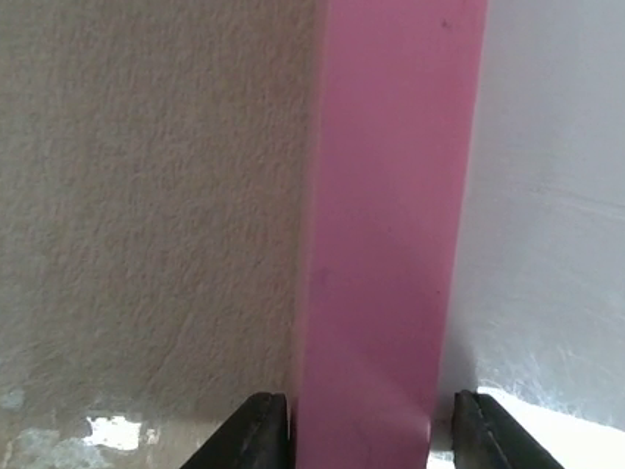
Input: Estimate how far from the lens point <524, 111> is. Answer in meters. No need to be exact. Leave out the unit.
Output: 0.09
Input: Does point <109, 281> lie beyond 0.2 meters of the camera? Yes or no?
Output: No
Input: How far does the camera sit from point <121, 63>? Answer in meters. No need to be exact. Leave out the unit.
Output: 0.09
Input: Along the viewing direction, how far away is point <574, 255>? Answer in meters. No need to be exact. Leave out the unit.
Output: 0.10
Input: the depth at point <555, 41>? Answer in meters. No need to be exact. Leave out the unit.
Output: 0.09
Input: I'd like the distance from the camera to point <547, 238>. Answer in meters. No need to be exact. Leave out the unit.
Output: 0.10
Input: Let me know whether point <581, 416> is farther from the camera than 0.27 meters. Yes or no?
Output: No
